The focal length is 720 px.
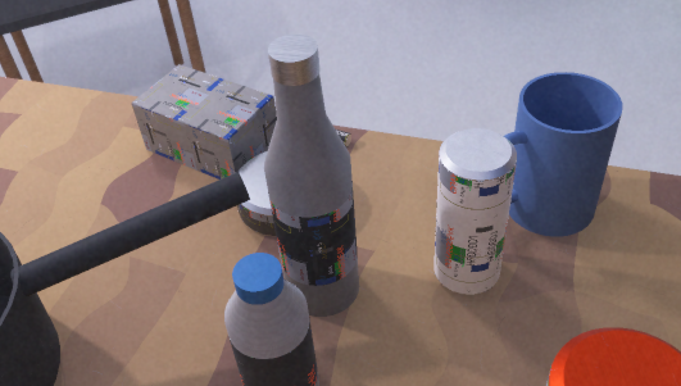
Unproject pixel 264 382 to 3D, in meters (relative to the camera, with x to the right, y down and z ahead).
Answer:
(-0.050, 0.125, 0.473)

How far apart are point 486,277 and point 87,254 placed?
29.6 centimetres

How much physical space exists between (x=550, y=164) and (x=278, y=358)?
0.260 meters

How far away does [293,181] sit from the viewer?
46.9 cm

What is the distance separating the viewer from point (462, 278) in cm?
55.8

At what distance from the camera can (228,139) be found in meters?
0.637

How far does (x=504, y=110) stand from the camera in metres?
1.818

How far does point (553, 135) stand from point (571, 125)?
0.087m

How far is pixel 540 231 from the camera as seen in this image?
61.2 centimetres

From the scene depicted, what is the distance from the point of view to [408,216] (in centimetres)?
64.0

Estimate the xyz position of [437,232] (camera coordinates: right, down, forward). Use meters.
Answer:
(0.074, 0.030, 0.548)

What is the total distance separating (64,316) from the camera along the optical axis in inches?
22.99

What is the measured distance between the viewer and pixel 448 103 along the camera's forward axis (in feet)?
6.082
